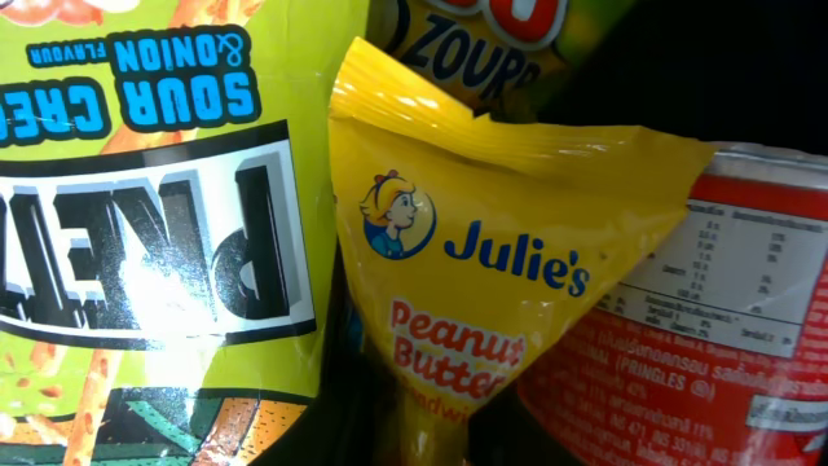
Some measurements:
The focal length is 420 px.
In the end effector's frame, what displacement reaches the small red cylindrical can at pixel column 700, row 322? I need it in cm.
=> 5.2 right / 2.6 up / 1.1 back
